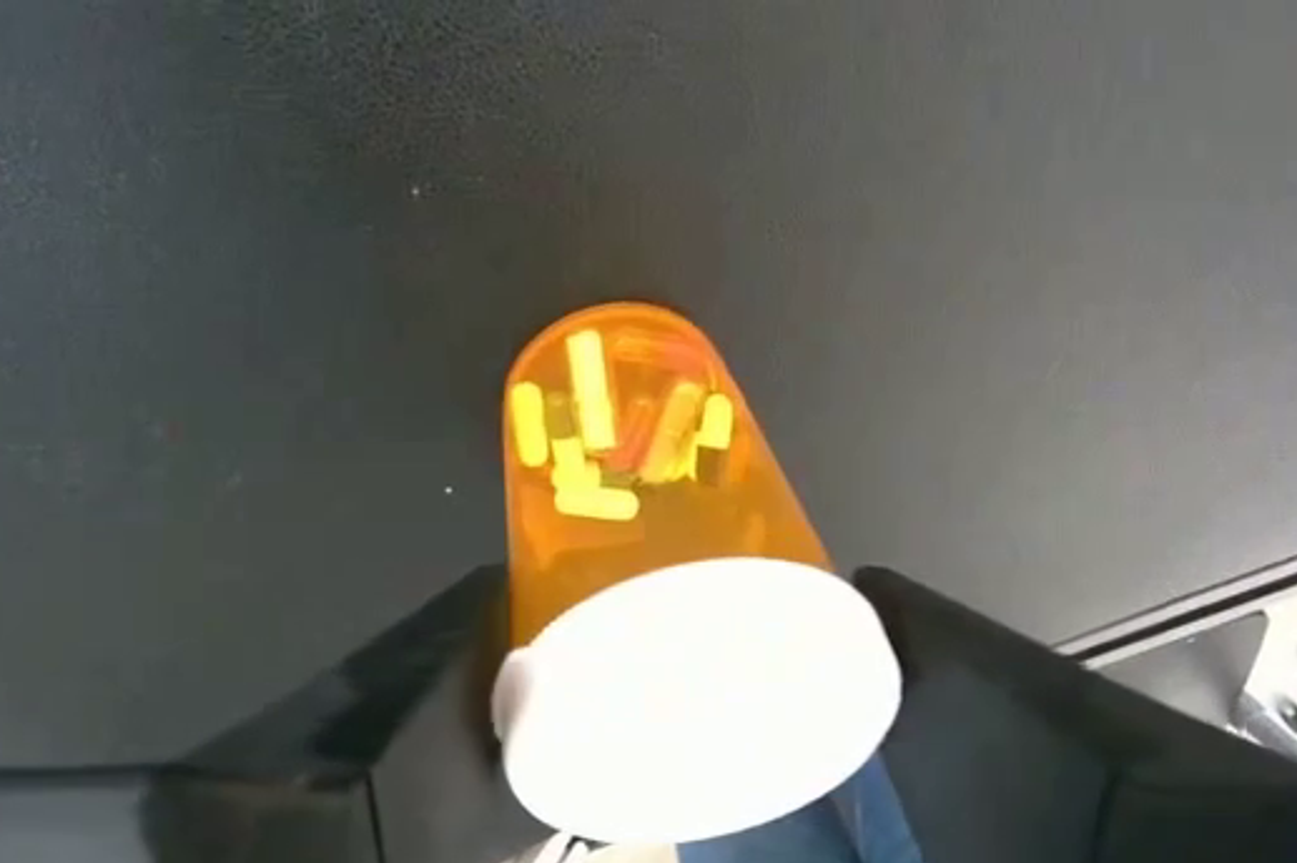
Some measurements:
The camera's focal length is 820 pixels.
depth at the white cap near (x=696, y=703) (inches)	3.2
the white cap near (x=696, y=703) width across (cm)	4.0
